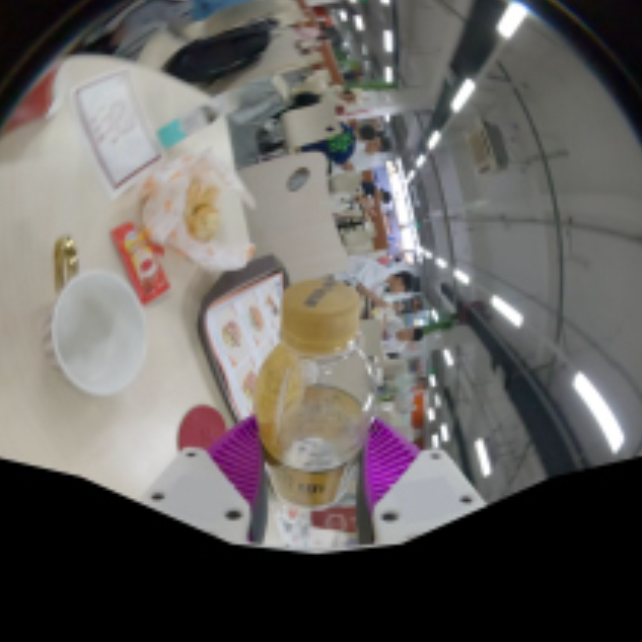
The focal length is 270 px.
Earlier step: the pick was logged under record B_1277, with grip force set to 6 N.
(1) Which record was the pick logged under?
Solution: Record B_1277
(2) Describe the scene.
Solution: A gripper with purple ridged fingers holds a clear bottle with a yellowish cap over a pale table. On the table are a white cup, a red packet, a dark-edged tray and some food in a paper wrapper. Behind it is a large indoor space with people, seats and rows of bright ceiling lights.
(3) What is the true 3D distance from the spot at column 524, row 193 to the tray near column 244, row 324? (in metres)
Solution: Approximately 4.577 m.
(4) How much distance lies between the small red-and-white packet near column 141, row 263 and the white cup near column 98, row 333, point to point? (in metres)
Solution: I get 0.088 m.
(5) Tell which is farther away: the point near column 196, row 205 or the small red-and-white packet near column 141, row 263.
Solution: The point near column 196, row 205, it's more distant.
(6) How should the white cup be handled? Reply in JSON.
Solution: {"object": "white cup", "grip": "gentle, around the sides", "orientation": "keep upright", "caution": "avoid squeezing the rim"}
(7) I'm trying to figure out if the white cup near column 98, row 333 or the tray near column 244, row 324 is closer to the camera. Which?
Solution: The white cup, it seems.
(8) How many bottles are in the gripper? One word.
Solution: One
